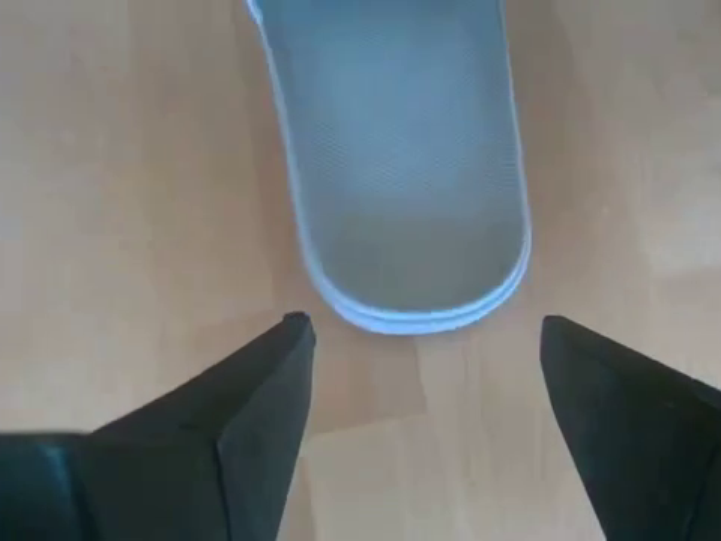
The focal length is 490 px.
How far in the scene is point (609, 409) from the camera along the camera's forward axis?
7.7 cm

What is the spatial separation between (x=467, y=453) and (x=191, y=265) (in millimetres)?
122

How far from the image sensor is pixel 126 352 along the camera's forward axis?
0.183 metres

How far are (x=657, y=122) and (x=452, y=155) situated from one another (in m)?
0.084

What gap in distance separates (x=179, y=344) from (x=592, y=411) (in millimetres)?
146

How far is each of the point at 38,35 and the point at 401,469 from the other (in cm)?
24.4

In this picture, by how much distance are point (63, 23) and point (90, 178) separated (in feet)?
0.266

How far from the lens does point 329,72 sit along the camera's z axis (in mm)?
193

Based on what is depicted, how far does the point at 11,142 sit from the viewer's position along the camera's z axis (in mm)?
211

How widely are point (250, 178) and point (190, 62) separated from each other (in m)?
0.063

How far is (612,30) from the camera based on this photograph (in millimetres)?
199

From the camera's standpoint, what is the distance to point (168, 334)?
18.3 cm

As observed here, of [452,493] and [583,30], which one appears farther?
[583,30]

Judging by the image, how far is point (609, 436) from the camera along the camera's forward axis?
77 mm

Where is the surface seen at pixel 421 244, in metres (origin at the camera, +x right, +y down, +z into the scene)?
(0.022, -0.010, 0.178)

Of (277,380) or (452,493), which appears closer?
(277,380)

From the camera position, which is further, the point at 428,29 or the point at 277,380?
the point at 428,29

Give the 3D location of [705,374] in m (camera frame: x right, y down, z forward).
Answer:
(0.120, 0.036, 0.163)

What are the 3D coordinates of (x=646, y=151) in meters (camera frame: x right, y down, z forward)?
(0.112, -0.047, 0.184)

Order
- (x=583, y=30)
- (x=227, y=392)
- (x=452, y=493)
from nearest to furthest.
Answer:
(x=227, y=392) → (x=452, y=493) → (x=583, y=30)

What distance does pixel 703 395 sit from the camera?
0.213ft

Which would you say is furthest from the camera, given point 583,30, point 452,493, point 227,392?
point 583,30

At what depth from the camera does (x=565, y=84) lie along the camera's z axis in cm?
19.4
